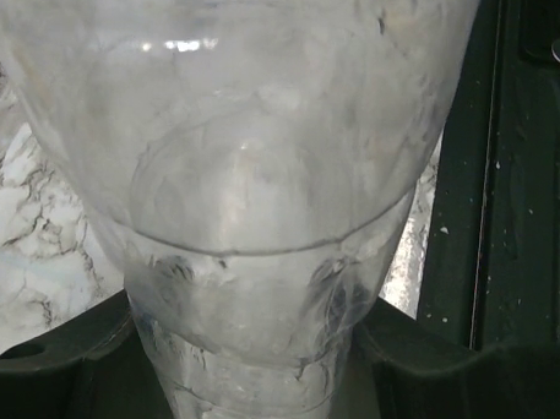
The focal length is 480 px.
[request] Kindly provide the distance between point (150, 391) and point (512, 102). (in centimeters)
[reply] 33.6cm
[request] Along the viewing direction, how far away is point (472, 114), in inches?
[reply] 13.6in
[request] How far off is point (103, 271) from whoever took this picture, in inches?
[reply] 11.0in
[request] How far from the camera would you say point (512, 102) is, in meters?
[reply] 0.348m
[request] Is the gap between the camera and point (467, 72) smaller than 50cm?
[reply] yes
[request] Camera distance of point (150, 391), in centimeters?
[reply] 10.3cm
